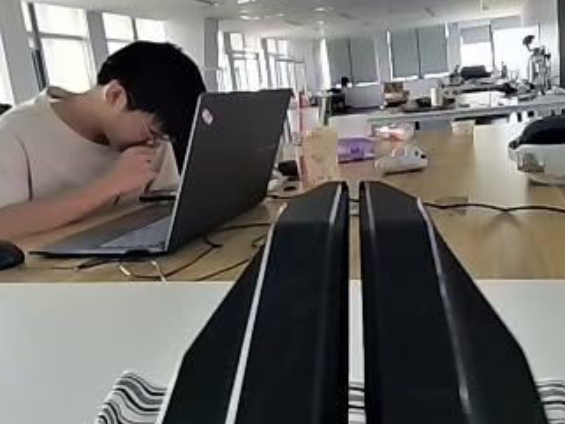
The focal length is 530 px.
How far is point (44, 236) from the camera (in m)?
0.90
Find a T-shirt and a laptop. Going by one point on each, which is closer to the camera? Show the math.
T-shirt: at (30, 157), depth ≈ 96.7 cm
Laptop: at (210, 203), depth ≈ 80.3 cm
Comparison: 80.3 < 96.7
Answer: laptop
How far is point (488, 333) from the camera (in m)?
0.06
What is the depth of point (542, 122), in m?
1.06
